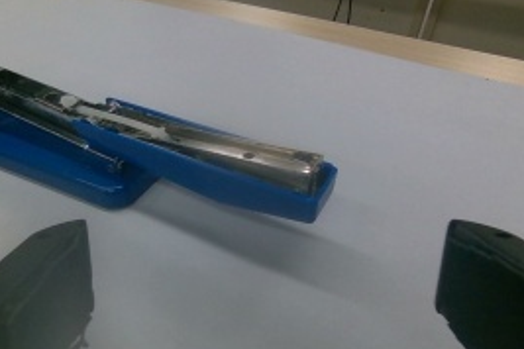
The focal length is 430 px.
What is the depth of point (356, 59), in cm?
30.5
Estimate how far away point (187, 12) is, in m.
0.367
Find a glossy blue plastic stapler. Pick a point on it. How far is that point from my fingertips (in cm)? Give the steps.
Where the fingertips would meet: pixel (258, 237), depth: about 11.2 cm
Glossy blue plastic stapler: pixel (95, 149), depth: about 19.2 cm
Ahead = object depth - fingertip depth = 19.2 - 11.2 = 8.0 cm
Right of the fingertips: about -6.7 cm
Down from the fingertips: about -3.5 cm
Total distance = sqrt(ahead^2 + right^2 + down^2) = sqrt(8.0^2 + (-6.7)^2 + (-3.5)^2) = 11.0 cm
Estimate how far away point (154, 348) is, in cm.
14.4
